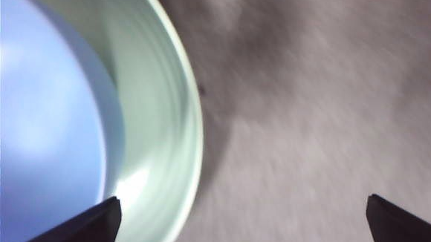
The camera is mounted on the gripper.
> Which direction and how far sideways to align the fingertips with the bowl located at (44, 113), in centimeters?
It's 11.1 centimeters left.
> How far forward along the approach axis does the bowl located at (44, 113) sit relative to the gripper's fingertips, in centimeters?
About 7.2 centimeters along the axis.
